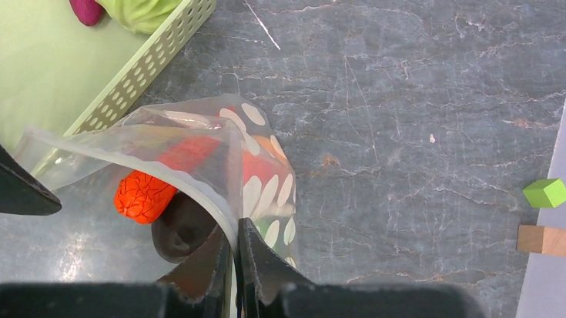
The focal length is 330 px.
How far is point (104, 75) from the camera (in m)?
0.344
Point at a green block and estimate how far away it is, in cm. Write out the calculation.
Pixel: (545, 192)
Opposite edges: (543, 178), (545, 208)
Size in pixels = sqrt((545 - 543)^2 + (208 - 178)^2) = 30 px
Physical size ≈ 3.3 cm
Distance from the camera = focal length * physical size / size in pixels = 330 * 3.3 / 30 = 36.3 cm
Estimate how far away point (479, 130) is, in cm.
38.2
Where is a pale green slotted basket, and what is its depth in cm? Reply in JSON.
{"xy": [145, 69], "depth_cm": 29.7}
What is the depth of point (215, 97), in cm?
35.6
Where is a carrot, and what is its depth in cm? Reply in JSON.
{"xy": [141, 196], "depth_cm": 24.9}
